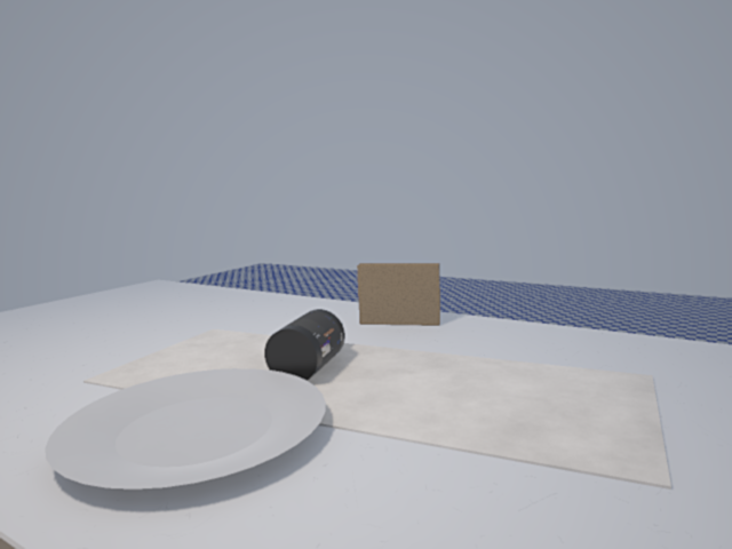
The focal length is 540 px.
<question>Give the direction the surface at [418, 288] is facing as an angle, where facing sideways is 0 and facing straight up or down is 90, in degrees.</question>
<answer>0°.</answer>
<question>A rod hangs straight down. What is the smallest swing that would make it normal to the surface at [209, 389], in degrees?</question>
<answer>17°.</answer>
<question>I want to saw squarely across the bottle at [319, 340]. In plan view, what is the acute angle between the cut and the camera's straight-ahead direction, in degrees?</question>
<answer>73°.</answer>
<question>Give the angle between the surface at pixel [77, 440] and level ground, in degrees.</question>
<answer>13°.</answer>
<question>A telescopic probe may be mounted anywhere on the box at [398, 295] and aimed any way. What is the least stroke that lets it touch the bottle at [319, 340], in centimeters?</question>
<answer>12 centimetres.</answer>
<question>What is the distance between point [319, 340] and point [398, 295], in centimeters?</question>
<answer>24 centimetres.</answer>
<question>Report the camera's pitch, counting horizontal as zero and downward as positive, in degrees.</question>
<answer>10°.</answer>
